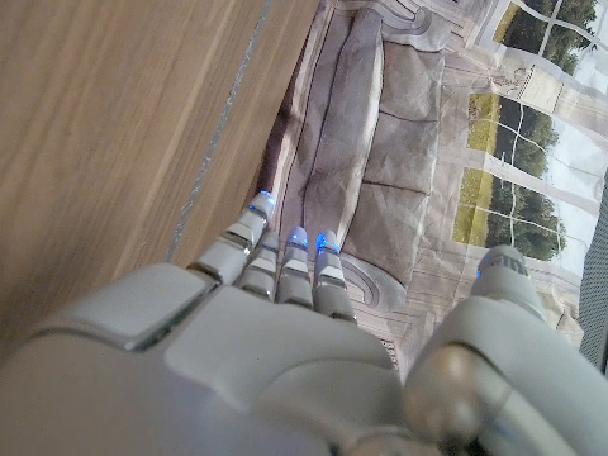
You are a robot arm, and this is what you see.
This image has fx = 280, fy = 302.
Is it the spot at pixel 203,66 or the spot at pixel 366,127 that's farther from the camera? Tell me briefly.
The spot at pixel 366,127 is deeper.
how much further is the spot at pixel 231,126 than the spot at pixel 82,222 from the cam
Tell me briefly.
It's 190 millimeters deeper.
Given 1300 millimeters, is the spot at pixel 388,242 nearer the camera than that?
Yes.
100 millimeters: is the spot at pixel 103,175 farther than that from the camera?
Yes.
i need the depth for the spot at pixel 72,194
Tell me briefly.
170 millimeters, roughly.
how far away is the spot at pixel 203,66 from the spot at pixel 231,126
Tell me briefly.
roughly 117 millimeters
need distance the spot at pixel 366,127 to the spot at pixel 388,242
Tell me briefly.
~254 millimeters
